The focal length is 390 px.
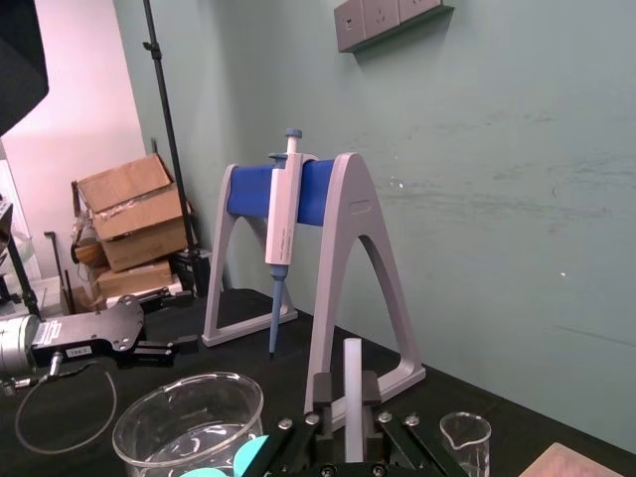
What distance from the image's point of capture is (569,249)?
57.6cm

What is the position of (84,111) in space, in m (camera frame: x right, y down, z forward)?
(-1.379, -0.776, 2.257)

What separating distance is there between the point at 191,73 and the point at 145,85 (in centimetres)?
78.0

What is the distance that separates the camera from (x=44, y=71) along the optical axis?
1.078m

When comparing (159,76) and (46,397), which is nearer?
(46,397)

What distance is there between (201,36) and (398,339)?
1404 mm

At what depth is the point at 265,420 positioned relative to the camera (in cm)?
42.4

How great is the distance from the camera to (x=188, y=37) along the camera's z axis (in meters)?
1.521

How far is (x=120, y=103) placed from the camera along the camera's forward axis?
92.51 inches

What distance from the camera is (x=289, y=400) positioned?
453 mm

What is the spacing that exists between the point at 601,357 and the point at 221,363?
1.829 feet

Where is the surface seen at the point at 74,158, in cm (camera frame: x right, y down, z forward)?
(-144.7, -50.5, 226.5)

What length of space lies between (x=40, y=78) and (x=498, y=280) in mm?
1261

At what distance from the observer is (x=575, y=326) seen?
59.2cm

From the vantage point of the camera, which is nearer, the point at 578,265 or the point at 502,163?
the point at 578,265

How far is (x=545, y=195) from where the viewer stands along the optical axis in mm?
587

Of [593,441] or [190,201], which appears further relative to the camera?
[190,201]

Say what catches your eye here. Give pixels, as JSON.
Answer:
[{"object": "rod", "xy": [351, 370]}]
